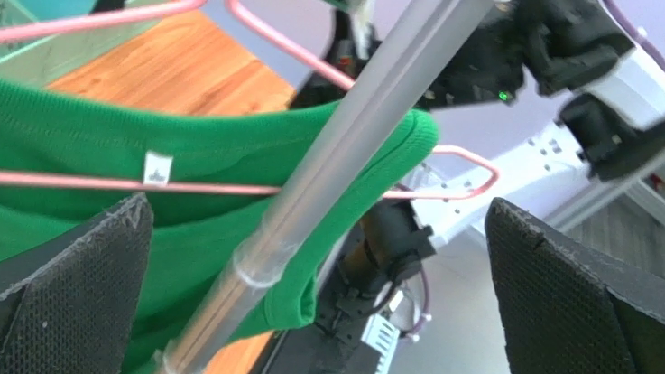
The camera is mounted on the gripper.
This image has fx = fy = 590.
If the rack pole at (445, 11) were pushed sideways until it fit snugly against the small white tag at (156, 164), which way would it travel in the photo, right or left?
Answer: left
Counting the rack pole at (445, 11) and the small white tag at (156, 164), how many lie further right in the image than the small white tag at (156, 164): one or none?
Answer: one
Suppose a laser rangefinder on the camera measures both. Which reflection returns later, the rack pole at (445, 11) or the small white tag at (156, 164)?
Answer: the small white tag
